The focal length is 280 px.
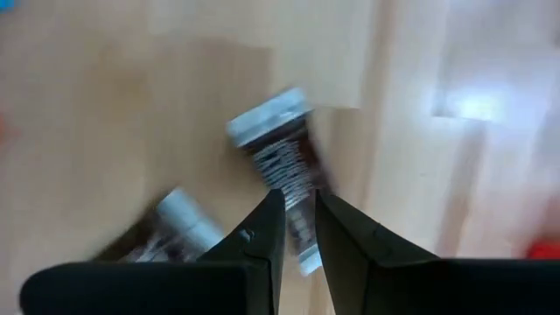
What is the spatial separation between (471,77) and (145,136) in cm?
15.7

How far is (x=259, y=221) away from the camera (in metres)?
0.076

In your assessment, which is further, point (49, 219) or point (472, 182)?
point (472, 182)

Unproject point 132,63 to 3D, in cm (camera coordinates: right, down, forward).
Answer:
(-4.9, -3.1, 9.5)

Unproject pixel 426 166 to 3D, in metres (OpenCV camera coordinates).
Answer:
(0.078, 0.006, 0.150)

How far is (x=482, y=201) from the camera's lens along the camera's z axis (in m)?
0.172

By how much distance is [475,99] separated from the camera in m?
0.150

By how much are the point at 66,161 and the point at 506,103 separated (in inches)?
8.33

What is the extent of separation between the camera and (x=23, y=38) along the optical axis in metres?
0.085

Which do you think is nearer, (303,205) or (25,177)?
(25,177)

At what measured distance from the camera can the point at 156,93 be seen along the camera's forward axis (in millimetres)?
100

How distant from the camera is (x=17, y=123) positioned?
0.089 meters

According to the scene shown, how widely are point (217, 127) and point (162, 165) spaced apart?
2.5cm

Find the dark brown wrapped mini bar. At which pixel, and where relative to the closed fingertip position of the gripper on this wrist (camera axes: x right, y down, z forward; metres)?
(282, 171), offset (-0.009, -0.012, 0.010)

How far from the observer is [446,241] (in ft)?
0.557

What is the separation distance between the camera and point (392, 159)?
0.141 metres

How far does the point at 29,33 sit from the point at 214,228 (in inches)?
3.41

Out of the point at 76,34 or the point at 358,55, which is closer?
the point at 76,34
